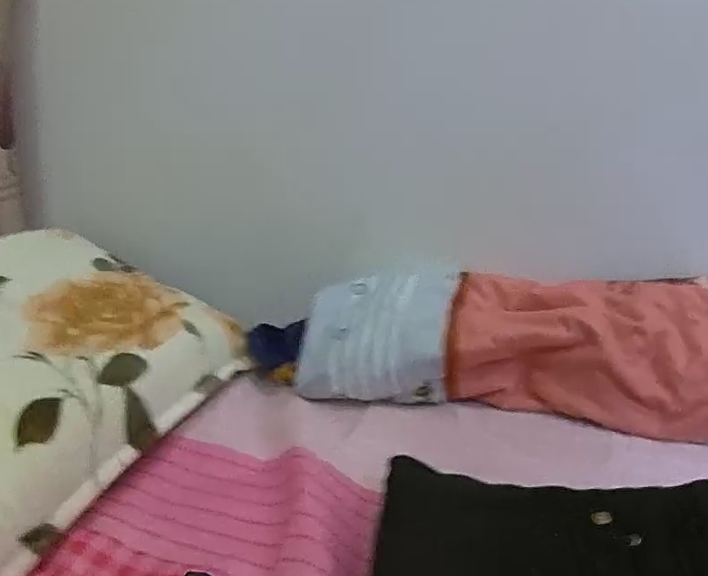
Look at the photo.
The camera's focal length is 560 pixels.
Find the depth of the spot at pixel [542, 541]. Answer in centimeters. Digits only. 30.2
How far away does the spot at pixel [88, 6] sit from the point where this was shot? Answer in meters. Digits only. 0.704
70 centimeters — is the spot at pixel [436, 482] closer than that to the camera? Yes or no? Yes.
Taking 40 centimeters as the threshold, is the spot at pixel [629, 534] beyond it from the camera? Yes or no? No.
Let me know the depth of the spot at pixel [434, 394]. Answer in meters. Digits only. 0.527
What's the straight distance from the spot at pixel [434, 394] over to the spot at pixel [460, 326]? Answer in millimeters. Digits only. 70
